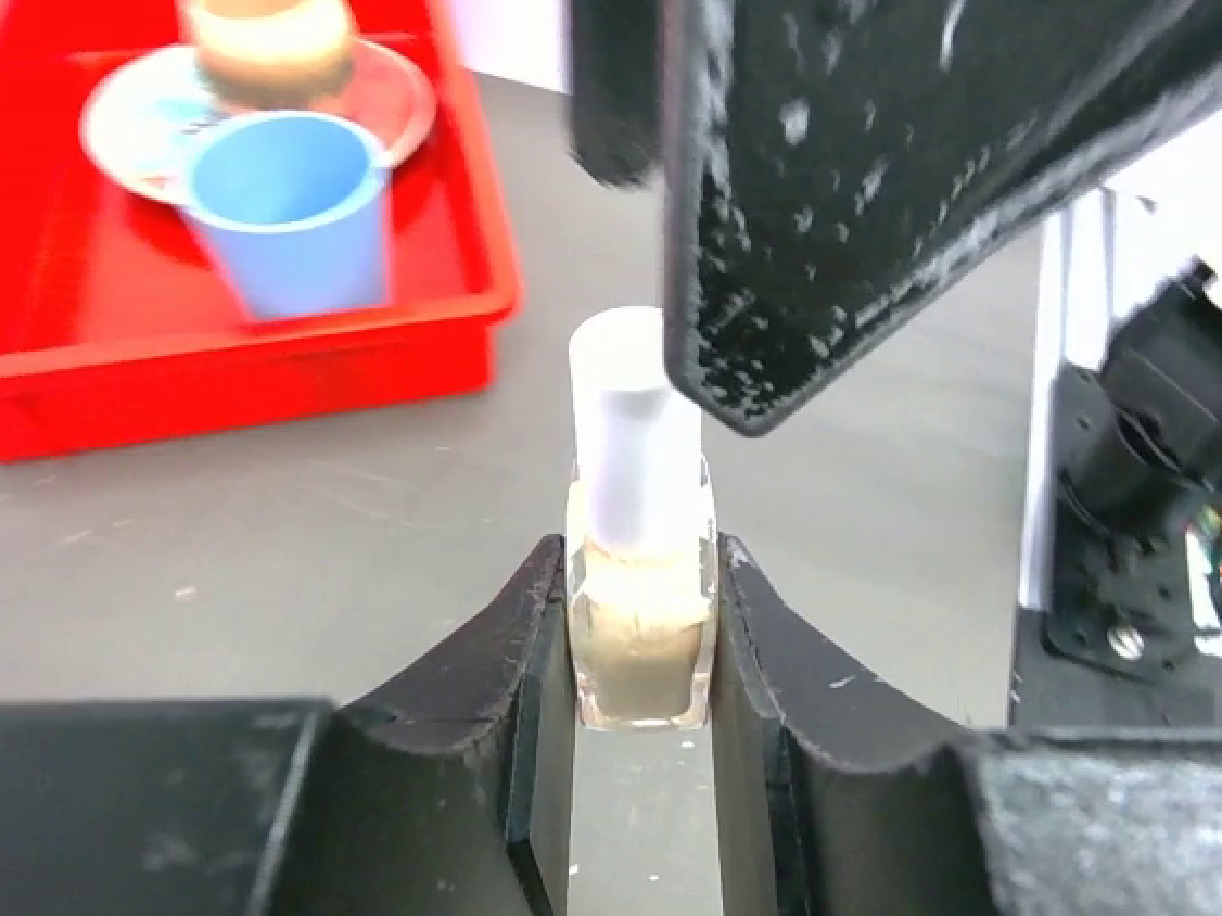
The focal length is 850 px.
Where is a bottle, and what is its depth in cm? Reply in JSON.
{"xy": [641, 511], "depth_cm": 10.1}
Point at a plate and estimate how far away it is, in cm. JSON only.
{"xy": [144, 111], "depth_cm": 57.8}
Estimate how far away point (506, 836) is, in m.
0.07
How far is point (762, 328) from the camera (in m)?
0.07
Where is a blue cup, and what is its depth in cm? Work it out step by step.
Pixel: (285, 202)
Edges: (286, 111), (286, 317)
Span in pixels = 317 - 111 = 206 px
Real span: about 9.8 cm
Distance = focal length * real span / span in pixels = 850 * 9.8 / 206 = 40.4 cm
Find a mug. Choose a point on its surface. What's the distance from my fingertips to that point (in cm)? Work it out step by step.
Where the fingertips would meet: pixel (645, 558), depth: about 14.9 cm
Mug: pixel (265, 22), depth: about 50.9 cm
Ahead = object depth - fingertip depth = 50.9 - 14.9 = 36.0 cm
Right of the fingertips: about -22.8 cm
Down from the fingertips: about -27.8 cm
Straight-line distance = sqrt(ahead^2 + right^2 + down^2) = sqrt(36.0^2 + (-22.8)^2 + (-27.8)^2) = 50.9 cm
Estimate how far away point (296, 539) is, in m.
0.41
